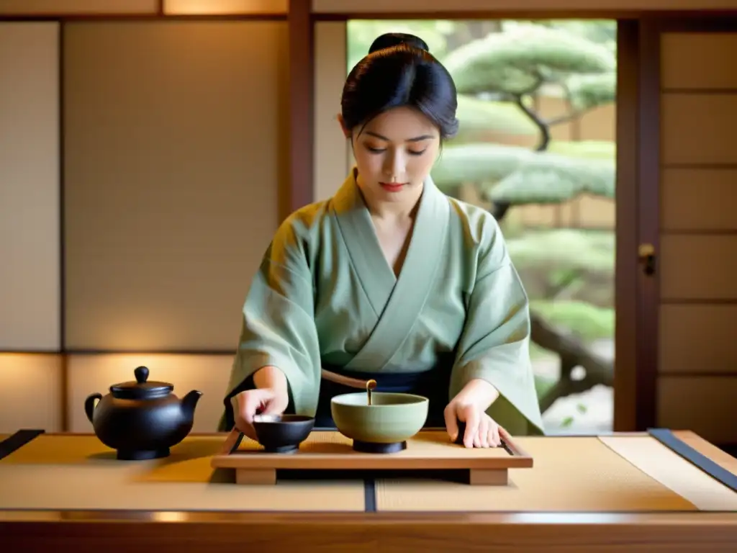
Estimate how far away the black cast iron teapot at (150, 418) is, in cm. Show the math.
Opposite edges: (84, 401), (198, 401)
True span ~ 22.8 cm
Span in the image = 198 - 84 = 114 px
Focal length ~ 870 px
Depth = focal length * true span / span in the image = 870 * 22.8 / 114 = 174.0 cm
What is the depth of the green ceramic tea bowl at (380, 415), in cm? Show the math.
Opposite edges: (332, 416), (427, 416)
True span ~ 18.0 cm
Span in the image = 427 - 332 = 95 px
Depth = focal length * true span / span in the image = 870 * 18.0 / 95 = 164.8 cm
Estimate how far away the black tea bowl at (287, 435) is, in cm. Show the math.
Opposite edges: (252, 424), (314, 424)
True span ~ 11.6 cm
Span in the image = 314 - 252 = 62 px
Depth = focal length * true span / span in the image = 870 * 11.6 / 62 = 162.8 cm
